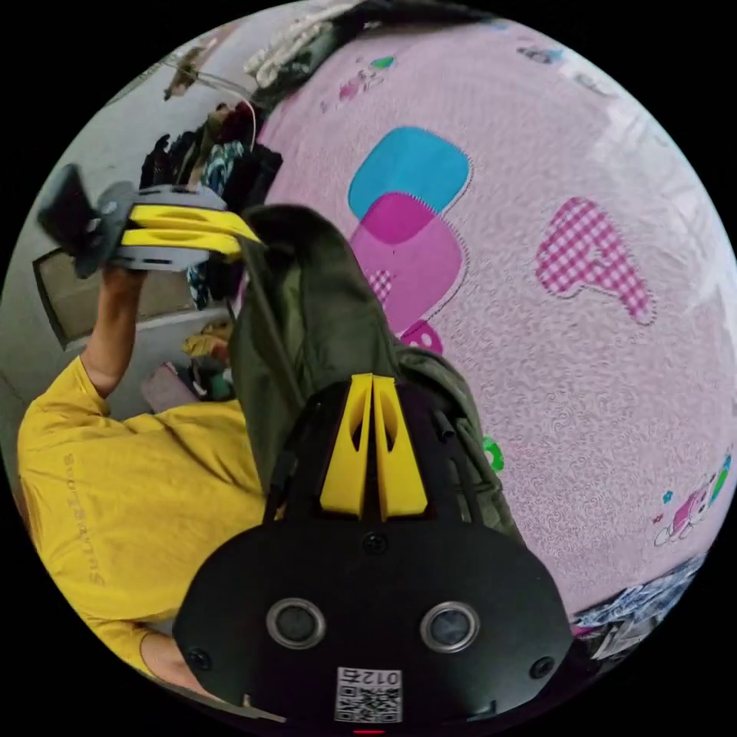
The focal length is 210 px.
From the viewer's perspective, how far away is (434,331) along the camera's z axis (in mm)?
199

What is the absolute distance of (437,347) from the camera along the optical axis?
0.654 ft
